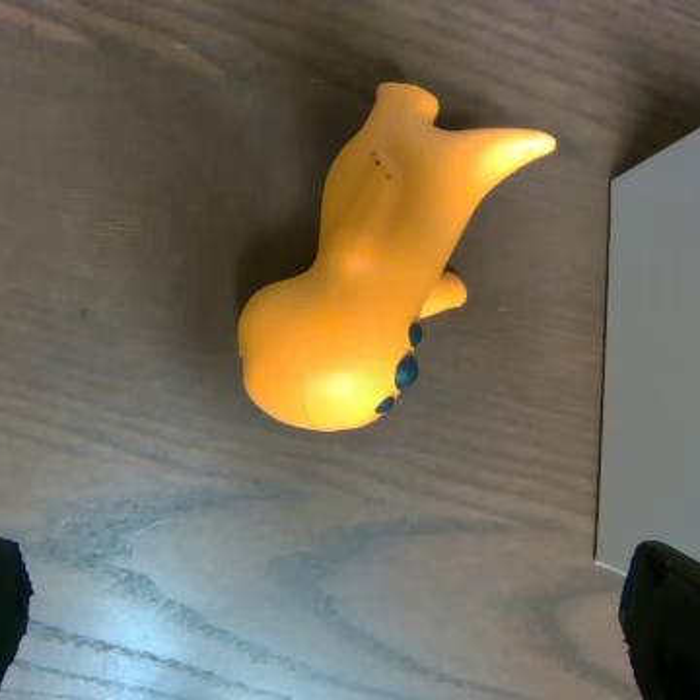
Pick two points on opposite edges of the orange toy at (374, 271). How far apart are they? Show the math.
Actual span ≈ 13.0 cm
Endpoints: (283, 420), (461, 130)
Span in pixels = √((461 - 283)² + (420 - 130)²) = 340 px
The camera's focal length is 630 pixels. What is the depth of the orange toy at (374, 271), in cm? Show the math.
Distance from the camera = focal length · actual span / span in pixels = 630 · 13.0 / 340 = 24.1 cm
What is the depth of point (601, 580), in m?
0.294
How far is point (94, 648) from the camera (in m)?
0.263
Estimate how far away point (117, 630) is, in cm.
26.5
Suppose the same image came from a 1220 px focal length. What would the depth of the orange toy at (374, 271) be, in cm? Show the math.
Distance from the camera = focal length · actual span / span in pixels = 1220 · 13.0 / 340 = 46.6 cm
